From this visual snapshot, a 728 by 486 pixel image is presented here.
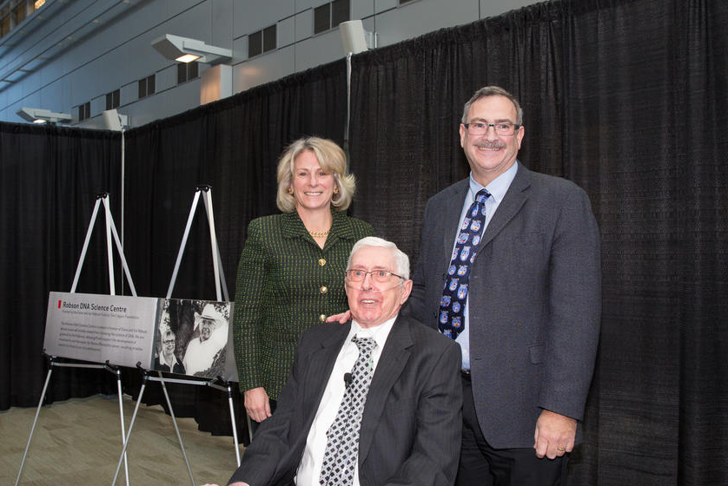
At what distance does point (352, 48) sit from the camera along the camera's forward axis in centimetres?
417

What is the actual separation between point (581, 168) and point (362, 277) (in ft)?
5.11

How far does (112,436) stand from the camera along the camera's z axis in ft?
16.5

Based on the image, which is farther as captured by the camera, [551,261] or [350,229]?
[350,229]

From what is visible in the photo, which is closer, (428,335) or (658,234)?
(428,335)

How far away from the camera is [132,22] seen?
778 centimetres

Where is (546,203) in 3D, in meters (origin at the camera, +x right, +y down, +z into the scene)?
(0.53, -0.11, 1.93)

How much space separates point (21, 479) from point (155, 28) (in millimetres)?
5173

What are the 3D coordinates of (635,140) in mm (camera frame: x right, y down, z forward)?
(1136, -431, 2825)

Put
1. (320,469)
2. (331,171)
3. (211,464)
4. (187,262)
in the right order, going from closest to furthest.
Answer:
(320,469) → (331,171) → (211,464) → (187,262)

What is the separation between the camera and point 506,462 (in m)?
1.93

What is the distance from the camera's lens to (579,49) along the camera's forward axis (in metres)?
3.01

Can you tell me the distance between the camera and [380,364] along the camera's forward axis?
176 centimetres

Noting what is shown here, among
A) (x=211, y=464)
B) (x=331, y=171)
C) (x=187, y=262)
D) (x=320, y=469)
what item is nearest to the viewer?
(x=320, y=469)

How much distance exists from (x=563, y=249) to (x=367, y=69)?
2443 mm

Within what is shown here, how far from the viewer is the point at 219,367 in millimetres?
3035

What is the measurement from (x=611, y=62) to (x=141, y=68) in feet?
19.9

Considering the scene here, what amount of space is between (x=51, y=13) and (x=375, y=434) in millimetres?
10107

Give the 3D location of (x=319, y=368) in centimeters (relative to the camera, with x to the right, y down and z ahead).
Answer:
(-13, 36, 186)

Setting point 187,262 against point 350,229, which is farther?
point 187,262

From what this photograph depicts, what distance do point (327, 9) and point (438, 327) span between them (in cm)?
380

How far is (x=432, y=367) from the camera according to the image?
68.8 inches

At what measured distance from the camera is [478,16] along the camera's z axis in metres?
4.11
